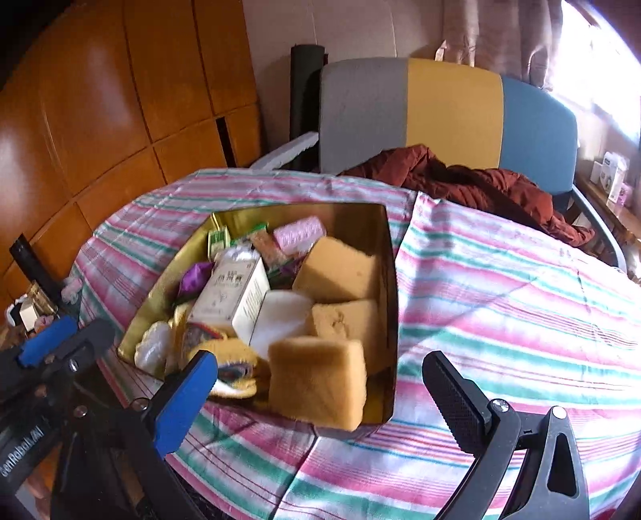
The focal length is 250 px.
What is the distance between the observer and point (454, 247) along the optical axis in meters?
0.320

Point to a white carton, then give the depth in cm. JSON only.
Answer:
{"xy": [232, 292], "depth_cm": 21.7}

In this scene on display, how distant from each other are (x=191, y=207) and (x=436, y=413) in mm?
623

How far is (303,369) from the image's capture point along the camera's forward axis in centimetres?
14.9

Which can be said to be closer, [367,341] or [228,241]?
[367,341]

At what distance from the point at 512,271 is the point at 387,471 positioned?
30.9cm

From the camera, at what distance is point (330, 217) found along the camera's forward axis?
0.350m

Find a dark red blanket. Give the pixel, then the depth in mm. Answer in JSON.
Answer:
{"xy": [473, 188], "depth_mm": 460}

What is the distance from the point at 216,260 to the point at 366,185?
339mm

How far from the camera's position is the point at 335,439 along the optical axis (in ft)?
0.570

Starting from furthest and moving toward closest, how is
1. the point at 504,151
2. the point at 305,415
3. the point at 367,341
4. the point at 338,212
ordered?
the point at 504,151
the point at 338,212
the point at 367,341
the point at 305,415

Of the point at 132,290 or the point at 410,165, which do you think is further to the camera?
the point at 410,165

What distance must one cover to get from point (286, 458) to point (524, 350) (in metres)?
0.271

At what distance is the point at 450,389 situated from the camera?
0.079m

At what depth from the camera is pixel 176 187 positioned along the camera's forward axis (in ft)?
2.199

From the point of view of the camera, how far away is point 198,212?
505 millimetres

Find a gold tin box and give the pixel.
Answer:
(384, 256)

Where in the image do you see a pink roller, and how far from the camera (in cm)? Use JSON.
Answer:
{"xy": [300, 233], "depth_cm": 32.7}

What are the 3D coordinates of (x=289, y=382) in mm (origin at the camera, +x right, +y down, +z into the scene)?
(-19, 67, 151)

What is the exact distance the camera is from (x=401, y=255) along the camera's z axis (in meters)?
0.319

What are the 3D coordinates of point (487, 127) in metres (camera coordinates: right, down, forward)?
(0.620, -0.563, 0.615)
